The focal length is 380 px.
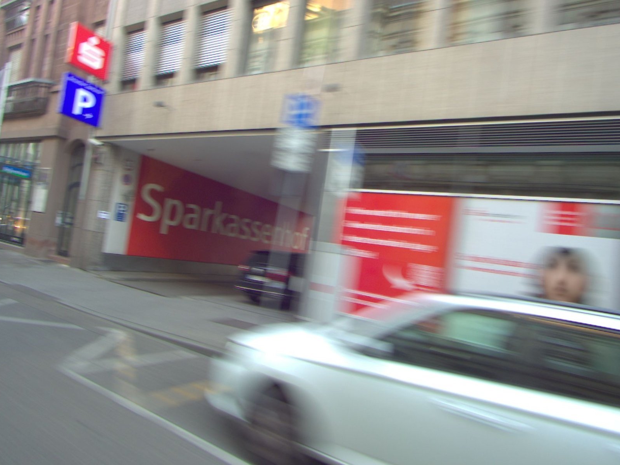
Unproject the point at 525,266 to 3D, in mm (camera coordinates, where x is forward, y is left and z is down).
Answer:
(6254, -3439, 533)

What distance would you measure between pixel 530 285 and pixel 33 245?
14821 millimetres

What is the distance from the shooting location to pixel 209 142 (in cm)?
1041

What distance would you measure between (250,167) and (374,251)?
6.69 meters

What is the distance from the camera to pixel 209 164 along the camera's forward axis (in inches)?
519

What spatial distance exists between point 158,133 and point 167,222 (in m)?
4.51

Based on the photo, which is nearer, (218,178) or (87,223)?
(87,223)

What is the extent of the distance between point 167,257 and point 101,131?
4942 mm

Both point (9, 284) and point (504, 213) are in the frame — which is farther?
point (9, 284)

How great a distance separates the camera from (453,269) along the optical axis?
261 inches

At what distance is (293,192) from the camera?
18.7 feet

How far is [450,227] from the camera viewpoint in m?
6.85

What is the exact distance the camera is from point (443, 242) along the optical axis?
6878mm

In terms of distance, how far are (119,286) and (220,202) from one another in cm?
711

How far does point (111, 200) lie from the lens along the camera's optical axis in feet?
40.6

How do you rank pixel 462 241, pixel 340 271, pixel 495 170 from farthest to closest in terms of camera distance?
pixel 495 170 → pixel 462 241 → pixel 340 271

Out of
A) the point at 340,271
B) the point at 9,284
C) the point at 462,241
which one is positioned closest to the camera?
the point at 340,271

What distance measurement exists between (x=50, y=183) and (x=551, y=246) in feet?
47.9

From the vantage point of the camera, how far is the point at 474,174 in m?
8.23

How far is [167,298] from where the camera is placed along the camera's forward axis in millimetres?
9771

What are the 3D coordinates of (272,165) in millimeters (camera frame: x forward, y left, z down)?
(11988, 1183, -2004)

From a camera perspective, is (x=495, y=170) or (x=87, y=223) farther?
(x=87, y=223)

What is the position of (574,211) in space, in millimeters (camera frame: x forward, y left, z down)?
(6062, -4042, -304)
